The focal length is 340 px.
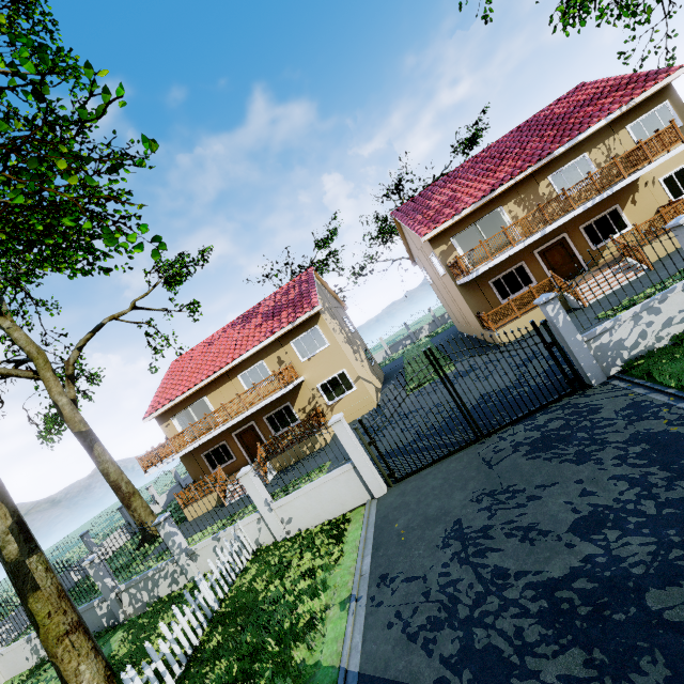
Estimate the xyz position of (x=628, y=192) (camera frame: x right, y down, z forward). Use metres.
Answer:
(14.12, -7.34, 16.83)

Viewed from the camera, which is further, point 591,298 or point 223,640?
point 591,298

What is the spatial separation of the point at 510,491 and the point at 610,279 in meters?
13.2

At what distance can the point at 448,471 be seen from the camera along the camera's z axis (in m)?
8.64

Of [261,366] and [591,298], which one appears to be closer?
[591,298]

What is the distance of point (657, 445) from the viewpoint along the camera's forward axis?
5.66 metres

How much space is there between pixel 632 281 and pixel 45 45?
1909 cm

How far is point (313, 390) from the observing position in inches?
802

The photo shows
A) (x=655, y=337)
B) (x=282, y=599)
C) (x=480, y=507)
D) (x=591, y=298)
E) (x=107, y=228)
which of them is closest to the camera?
(x=107, y=228)

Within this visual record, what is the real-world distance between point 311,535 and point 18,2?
19813 millimetres

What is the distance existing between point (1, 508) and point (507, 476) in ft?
37.0

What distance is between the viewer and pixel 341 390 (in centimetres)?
2012

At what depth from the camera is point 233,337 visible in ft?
75.0

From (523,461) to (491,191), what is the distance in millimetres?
14723

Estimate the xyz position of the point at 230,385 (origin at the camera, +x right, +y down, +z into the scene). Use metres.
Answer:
(-6.92, 2.68, 21.19)

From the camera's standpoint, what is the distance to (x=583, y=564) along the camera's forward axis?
4527 mm

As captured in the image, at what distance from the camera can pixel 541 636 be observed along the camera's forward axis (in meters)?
4.03

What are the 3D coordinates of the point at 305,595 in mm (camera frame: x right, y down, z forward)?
(-760, 5233, 7051)

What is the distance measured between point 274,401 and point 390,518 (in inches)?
540

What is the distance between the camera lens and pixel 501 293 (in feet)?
59.8

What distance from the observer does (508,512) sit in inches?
243

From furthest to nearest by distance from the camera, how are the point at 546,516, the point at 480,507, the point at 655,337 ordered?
the point at 655,337 → the point at 480,507 → the point at 546,516
